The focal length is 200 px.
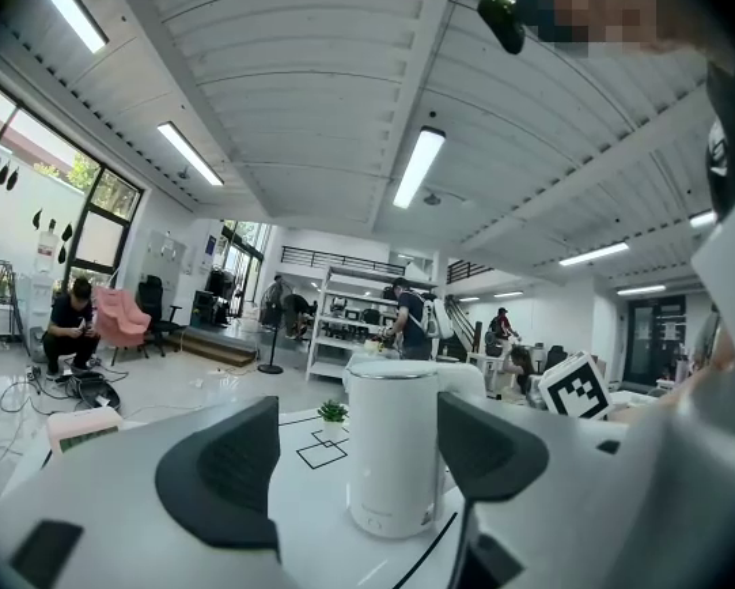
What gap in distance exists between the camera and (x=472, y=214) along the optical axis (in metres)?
2.79

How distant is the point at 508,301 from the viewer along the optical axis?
4.81 metres

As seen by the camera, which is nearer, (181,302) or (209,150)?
(209,150)

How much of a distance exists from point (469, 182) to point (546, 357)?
4242 mm

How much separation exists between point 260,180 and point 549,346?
6549mm

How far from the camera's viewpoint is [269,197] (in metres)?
3.13

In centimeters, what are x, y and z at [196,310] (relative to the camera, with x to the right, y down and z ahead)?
(-345.9, 31.1, 339.4)

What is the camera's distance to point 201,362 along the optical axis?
234.3 centimetres

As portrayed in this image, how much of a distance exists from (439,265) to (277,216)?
316.6 centimetres

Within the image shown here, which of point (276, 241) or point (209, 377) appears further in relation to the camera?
point (276, 241)

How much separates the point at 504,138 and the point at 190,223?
5.20 m

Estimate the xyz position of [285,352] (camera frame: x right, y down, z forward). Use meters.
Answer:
(-1.487, 1.067, 3.491)

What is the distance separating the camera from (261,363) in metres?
3.09

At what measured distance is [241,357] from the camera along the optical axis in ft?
9.27

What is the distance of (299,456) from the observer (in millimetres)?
338

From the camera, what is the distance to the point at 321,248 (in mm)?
4824

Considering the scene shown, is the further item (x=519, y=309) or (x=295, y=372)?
(x=519, y=309)

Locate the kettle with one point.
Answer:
(396, 442)
